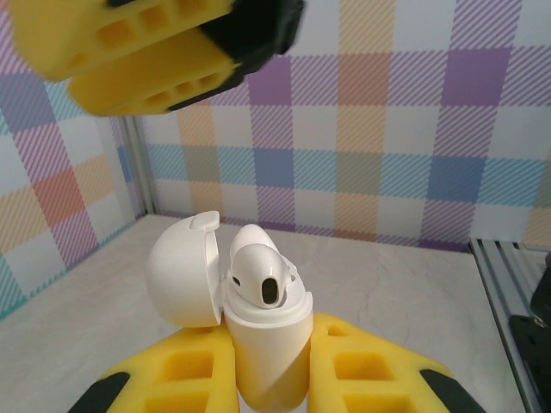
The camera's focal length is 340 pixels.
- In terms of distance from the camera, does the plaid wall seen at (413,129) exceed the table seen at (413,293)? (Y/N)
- Y.
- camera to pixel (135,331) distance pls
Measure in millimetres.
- ~483 mm.
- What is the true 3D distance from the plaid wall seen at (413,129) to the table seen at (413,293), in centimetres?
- ~28.8 cm.
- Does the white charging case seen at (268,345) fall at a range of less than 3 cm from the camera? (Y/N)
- N.
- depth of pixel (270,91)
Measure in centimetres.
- ~65.9 cm.
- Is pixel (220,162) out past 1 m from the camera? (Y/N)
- N.
